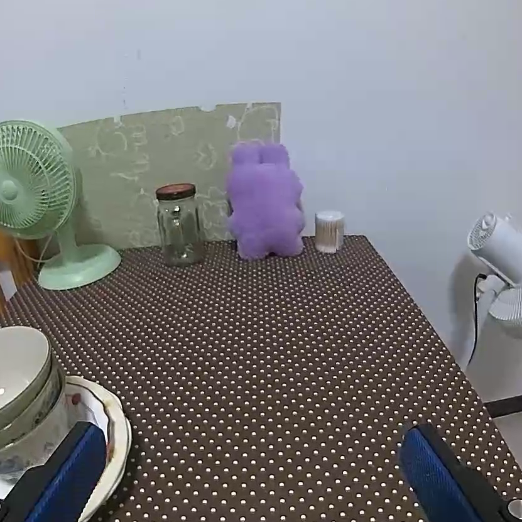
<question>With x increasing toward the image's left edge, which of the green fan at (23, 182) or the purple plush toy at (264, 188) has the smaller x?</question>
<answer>the purple plush toy</answer>
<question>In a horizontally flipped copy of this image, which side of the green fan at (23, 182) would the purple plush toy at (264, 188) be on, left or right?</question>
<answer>left</answer>
